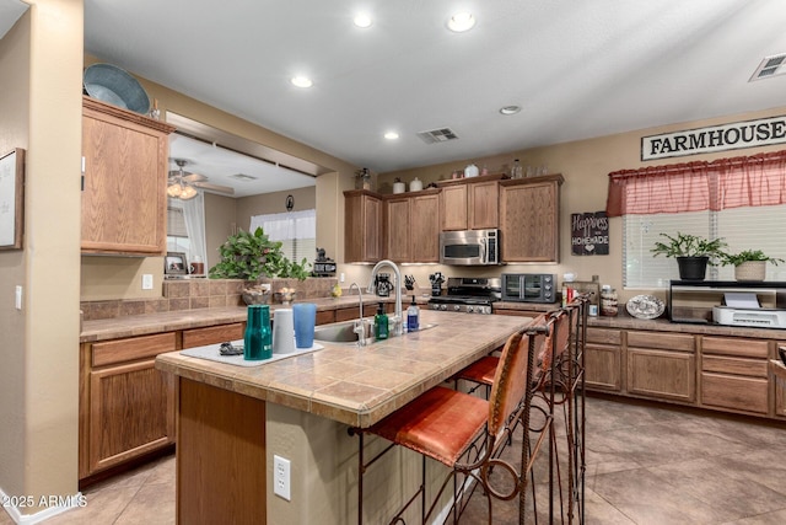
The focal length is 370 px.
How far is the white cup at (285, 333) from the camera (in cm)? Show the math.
Opposite edges: (282, 307), (284, 354)
Actual size ~ 18.3 cm
Size in the image = sqrt((284 - 282)**2 + (354 - 307)**2) = 47 px
Distance from the camera = focal length * actual size / size in the image = 370 * 18.3 / 47 = 144.1 cm
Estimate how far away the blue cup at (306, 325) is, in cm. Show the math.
Opposite edges: (304, 302), (304, 348)
Actual size ~ 19.2 cm
Size in the image = 348 - 302 = 46 px
Distance from the camera = focal length * actual size / size in the image = 370 * 19.2 / 46 = 154.4 cm
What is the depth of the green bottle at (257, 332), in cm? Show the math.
Opposite edges: (258, 304), (257, 361)
Actual size ~ 20.4 cm
Size in the image = sqrt((258 - 257)**2 + (361 - 304)**2) = 57 px
Distance from the camera = focal length * actual size / size in the image = 370 * 20.4 / 57 = 132.4 cm
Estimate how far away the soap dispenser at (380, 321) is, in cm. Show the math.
Opposite edges: (380, 302), (381, 340)
Actual size ~ 18.6 cm
Size in the image = sqrt((381 - 380)**2 + (340 - 302)**2) = 38 px
Distance from the camera = focal length * actual size / size in the image = 370 * 18.6 / 38 = 181.1 cm
